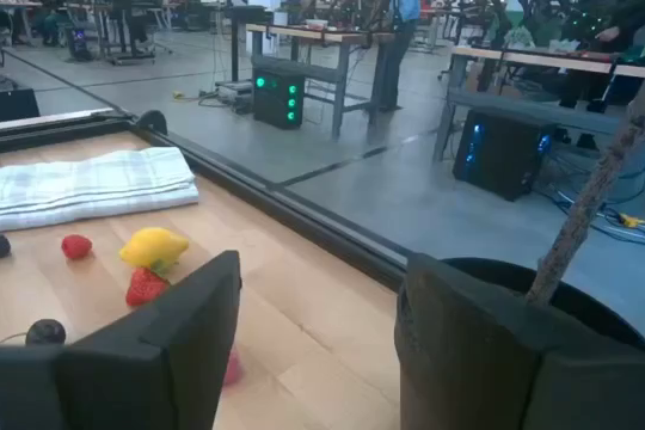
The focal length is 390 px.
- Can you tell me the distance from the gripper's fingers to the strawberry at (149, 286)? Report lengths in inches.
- My estimate: 9.8 inches.
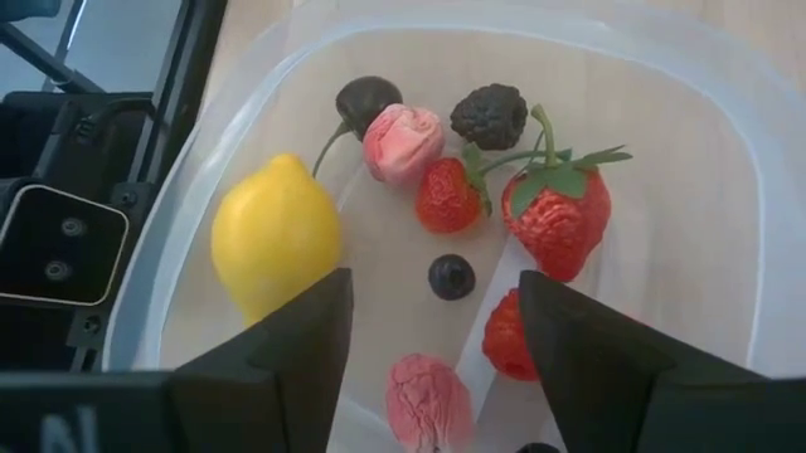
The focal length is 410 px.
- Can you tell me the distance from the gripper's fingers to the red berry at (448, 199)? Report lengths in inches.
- My estimate: 1.4 inches.
